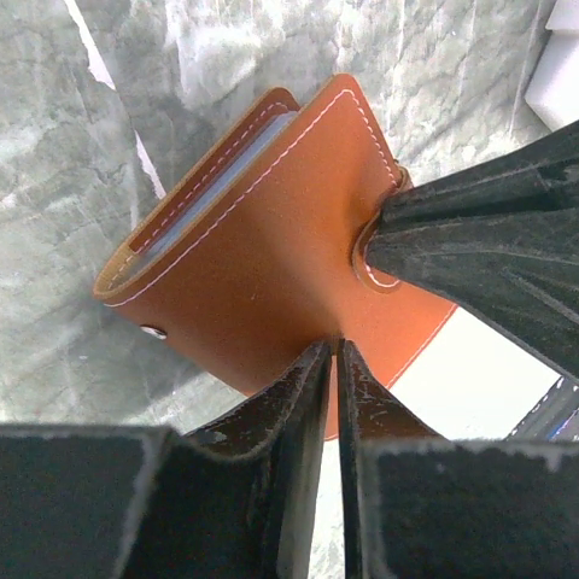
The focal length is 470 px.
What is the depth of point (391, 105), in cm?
15.3
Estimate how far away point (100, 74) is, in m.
0.099
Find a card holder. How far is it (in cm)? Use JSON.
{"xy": [244, 272], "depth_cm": 11.8}
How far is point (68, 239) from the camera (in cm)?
10.6
